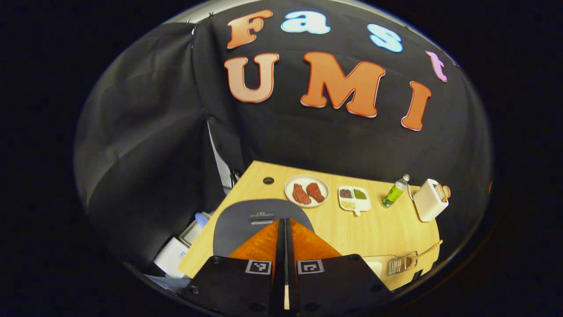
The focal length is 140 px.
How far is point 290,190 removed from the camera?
1.962ft

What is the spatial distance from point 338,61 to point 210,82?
0.751m

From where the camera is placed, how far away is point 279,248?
0.286 ft

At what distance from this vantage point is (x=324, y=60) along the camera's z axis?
46.4cm

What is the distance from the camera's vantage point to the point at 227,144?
1.007 m

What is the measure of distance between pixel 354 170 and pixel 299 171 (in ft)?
1.081

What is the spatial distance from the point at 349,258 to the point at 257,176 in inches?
25.79

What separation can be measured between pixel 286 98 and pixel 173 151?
0.705 metres

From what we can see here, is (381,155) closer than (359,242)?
No

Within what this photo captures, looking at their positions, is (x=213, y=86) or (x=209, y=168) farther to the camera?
(x=209, y=168)

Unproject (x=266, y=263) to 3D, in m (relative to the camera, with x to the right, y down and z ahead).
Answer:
(-0.010, 0.071, 0.063)

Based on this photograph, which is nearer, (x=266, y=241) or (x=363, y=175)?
(x=266, y=241)

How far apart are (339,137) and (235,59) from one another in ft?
2.480

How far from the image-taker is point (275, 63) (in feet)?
1.753

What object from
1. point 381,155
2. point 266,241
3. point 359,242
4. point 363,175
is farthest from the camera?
point 363,175

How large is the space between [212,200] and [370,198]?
4.105 feet

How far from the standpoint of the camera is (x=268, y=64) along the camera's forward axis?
54.5cm

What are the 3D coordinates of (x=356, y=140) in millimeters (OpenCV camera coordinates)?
(379, -110, 639)

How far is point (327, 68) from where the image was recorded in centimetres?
48.4

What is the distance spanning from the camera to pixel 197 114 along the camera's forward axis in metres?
0.768

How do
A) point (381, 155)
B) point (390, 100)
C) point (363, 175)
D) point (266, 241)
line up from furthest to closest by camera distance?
point (363, 175)
point (381, 155)
point (390, 100)
point (266, 241)

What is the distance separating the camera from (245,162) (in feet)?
3.662

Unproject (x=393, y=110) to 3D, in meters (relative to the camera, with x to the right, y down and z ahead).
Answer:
(0.544, -0.271, 0.485)
